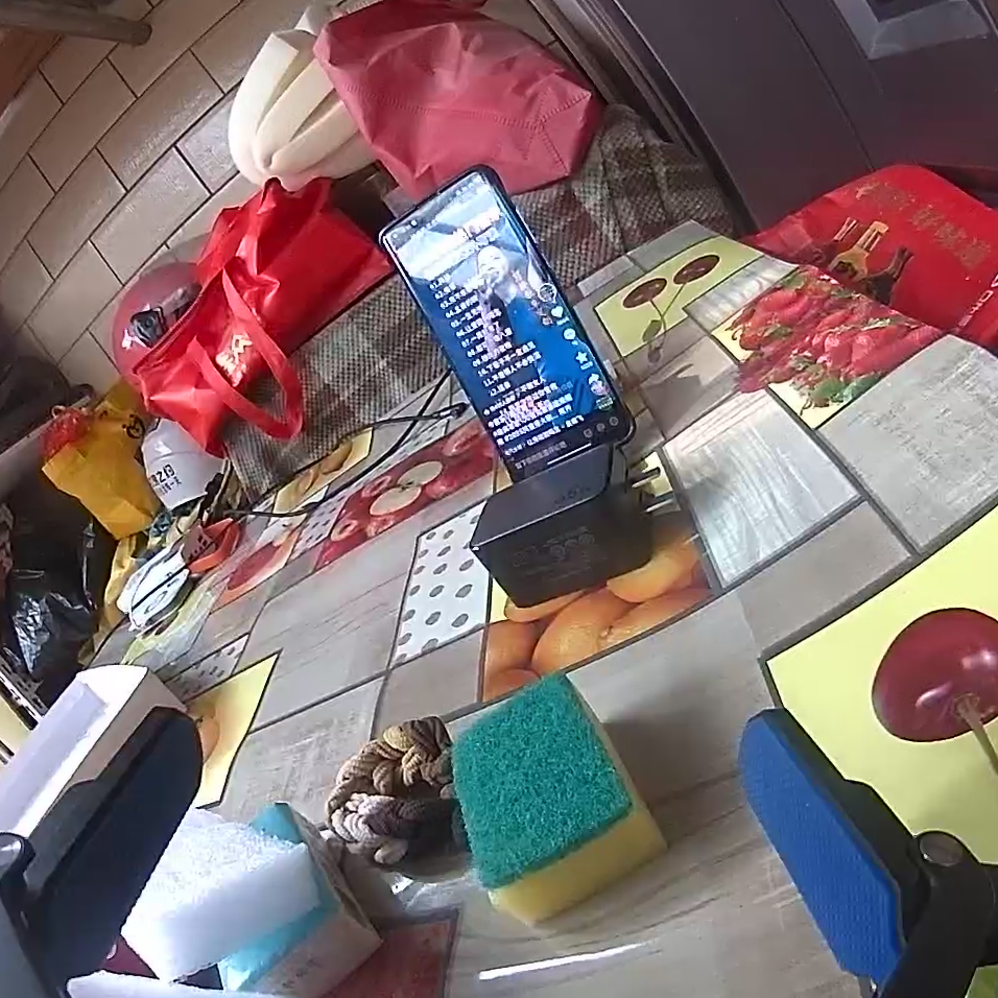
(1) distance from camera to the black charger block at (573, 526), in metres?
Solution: About 0.24 metres.
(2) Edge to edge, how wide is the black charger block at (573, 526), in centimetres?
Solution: About 7 centimetres.
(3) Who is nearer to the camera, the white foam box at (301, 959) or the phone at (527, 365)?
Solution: The white foam box.
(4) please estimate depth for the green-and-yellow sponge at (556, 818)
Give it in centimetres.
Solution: About 14 centimetres.
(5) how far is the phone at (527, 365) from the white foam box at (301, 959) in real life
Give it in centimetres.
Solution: About 28 centimetres.
